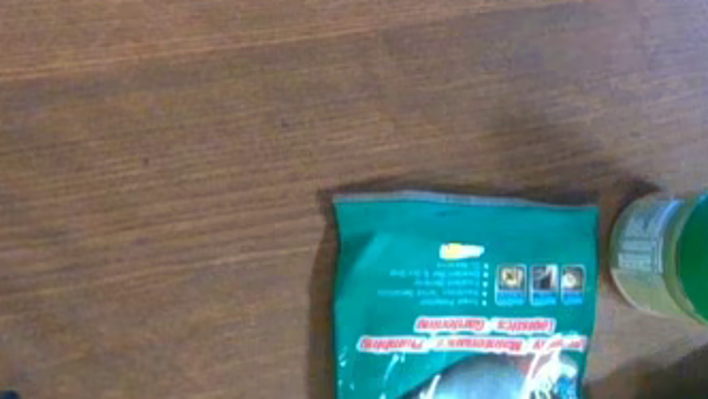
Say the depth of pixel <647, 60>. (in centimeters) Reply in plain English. Roughly 38.6cm.
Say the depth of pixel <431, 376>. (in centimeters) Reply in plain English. Roughly 33.7cm.
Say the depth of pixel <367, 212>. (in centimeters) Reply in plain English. Roughly 34.1cm.
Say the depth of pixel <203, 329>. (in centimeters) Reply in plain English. Roughly 33.2cm.
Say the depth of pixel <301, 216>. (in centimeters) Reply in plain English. Roughly 34.3cm.
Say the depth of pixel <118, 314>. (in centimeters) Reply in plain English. Roughly 32.5cm.
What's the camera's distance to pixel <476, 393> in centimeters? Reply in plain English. I'd estimate 34.0cm.
